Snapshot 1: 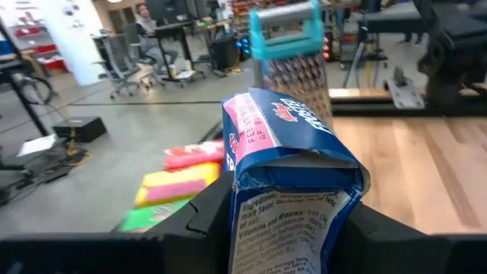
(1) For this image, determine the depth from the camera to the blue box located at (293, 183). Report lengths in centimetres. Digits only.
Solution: 6.7
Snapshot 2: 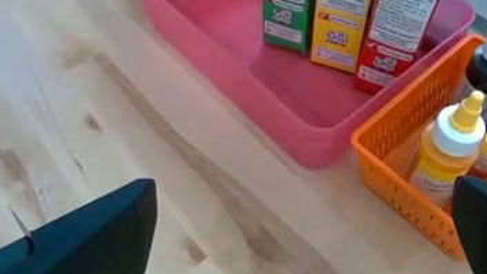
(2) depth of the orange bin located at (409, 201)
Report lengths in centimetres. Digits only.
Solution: 28.9
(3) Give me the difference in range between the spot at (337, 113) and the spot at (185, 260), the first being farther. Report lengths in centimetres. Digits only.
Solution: 6.4
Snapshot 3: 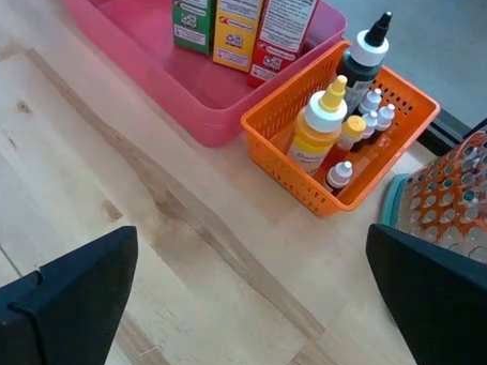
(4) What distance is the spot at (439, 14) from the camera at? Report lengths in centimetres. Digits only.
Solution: 198.0
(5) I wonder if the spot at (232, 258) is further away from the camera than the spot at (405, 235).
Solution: Yes.
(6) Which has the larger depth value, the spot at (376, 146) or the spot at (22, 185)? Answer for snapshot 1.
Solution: spot at (22, 185)
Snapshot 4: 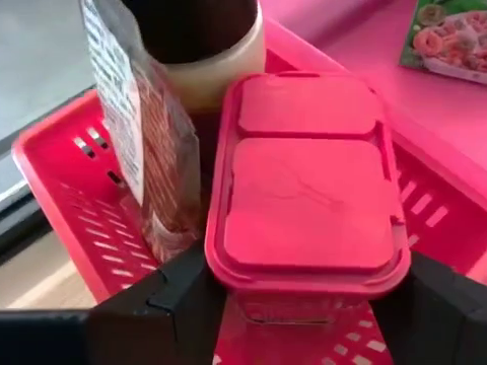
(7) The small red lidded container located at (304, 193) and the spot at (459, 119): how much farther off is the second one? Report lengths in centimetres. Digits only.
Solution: 9.8
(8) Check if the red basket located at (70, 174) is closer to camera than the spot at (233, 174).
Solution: No.
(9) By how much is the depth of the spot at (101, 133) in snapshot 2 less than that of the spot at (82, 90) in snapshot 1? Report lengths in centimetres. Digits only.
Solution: 448.1
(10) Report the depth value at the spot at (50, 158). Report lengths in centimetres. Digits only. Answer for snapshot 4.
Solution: 15.6
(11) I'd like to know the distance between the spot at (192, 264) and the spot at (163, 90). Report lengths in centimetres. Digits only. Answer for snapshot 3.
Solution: 15.7
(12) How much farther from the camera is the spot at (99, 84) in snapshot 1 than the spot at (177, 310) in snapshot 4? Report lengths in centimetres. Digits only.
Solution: 497.4
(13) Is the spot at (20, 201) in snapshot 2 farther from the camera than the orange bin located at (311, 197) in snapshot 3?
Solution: Yes.
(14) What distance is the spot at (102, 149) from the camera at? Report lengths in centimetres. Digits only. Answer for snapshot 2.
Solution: 36.7
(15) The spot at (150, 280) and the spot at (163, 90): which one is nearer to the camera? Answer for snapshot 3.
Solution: spot at (150, 280)
